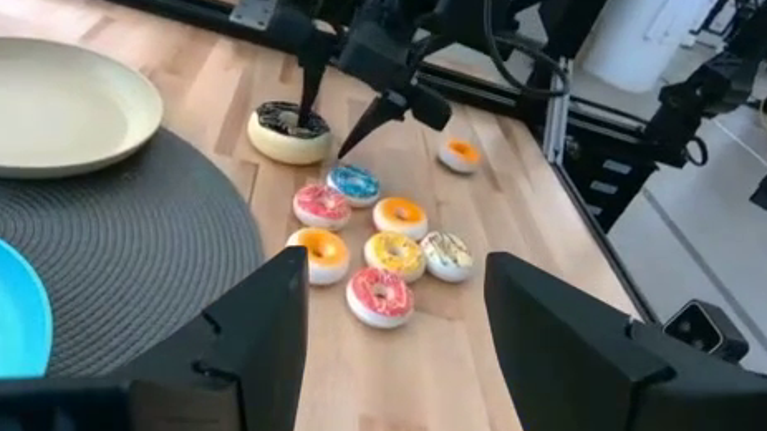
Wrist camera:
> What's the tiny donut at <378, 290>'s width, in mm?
46 mm
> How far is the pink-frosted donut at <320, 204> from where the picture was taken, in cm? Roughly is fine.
43 cm
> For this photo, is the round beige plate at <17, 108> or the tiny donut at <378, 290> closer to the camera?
The tiny donut
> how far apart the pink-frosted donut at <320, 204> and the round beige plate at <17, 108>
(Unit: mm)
253 mm
